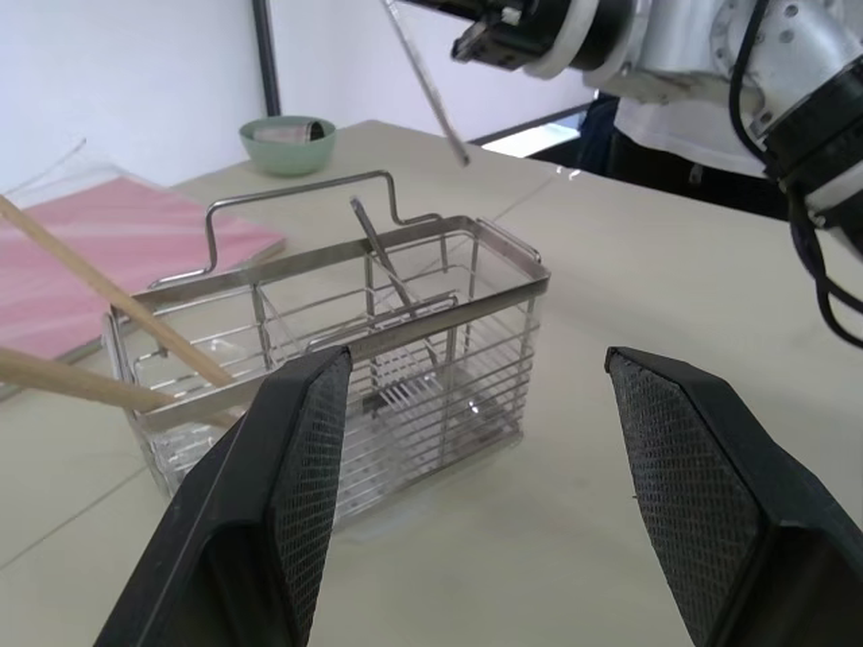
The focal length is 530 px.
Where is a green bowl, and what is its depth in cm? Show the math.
Pixel: (277, 158)
Edges: (244, 146), (333, 146)
Span in the image = 333 − 244 = 89 px
Actual span ≈ 11.8 cm
Distance = focal length × actual span / span in the image = 530 × 11.8 / 89 = 70.3 cm
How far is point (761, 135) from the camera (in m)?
0.277
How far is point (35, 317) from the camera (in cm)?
44.9
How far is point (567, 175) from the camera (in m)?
0.797
